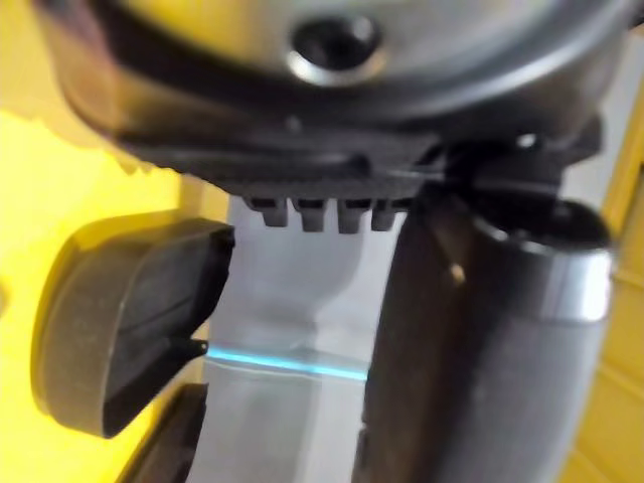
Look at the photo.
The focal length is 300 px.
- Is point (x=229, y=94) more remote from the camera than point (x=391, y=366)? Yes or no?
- no
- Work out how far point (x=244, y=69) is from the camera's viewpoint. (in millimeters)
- 38 millimeters
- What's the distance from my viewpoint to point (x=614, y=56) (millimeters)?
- 38 millimeters
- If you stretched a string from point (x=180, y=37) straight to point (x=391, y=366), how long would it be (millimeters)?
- 63 millimeters
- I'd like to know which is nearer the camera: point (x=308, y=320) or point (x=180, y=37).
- point (x=180, y=37)
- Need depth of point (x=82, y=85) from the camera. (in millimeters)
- 43 millimeters
